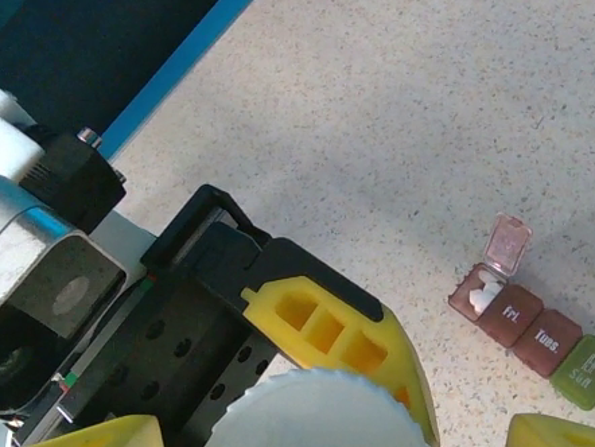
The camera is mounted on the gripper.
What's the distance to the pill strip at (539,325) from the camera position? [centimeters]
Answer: 32.8cm.
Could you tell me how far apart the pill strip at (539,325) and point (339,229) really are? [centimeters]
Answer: 19.2cm.
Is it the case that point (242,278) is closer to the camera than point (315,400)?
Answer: No.
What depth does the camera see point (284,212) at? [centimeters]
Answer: 50.9cm.
